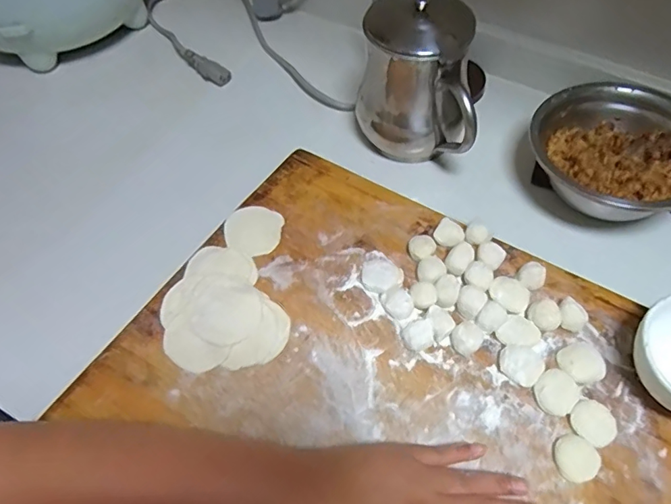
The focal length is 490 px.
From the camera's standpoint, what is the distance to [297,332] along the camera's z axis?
421 millimetres

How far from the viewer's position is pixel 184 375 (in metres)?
0.41

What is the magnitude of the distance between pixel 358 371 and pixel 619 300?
24.3 centimetres

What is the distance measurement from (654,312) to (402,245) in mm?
218

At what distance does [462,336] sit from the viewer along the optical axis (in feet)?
1.28

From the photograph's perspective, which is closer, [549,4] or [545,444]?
[545,444]

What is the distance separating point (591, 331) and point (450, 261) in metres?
0.13

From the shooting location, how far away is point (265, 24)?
2.400 feet

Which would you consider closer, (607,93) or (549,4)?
(607,93)

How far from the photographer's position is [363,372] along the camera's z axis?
1.305ft

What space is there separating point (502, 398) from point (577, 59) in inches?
16.95

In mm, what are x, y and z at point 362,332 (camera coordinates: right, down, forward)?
(23, 69, 418)

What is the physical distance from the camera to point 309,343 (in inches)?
16.36

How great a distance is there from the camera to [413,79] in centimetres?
47.5

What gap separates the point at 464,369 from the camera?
0.39 m

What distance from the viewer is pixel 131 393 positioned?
403 mm

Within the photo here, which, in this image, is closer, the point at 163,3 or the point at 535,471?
the point at 535,471

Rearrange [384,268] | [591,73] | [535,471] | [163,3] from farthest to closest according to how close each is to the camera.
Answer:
[163,3]
[591,73]
[384,268]
[535,471]

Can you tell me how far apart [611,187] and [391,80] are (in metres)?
0.23

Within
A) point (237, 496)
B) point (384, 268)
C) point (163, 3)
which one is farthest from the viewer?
point (163, 3)

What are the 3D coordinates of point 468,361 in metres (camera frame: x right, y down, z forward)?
(0.110, 0.090, 0.395)

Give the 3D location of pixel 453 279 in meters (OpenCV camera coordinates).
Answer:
(0.103, 0.024, 0.422)

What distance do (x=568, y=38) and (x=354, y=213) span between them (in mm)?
385
